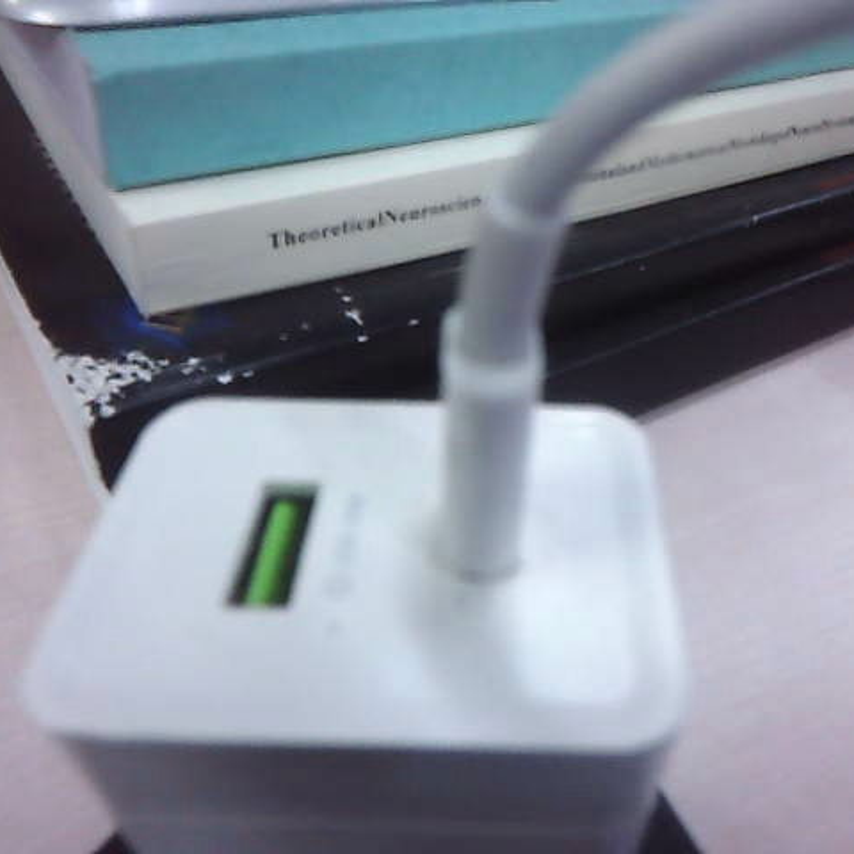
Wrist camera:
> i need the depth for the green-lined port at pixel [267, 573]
The camera is 6.9 cm from the green-lined port at pixel [267, 573].
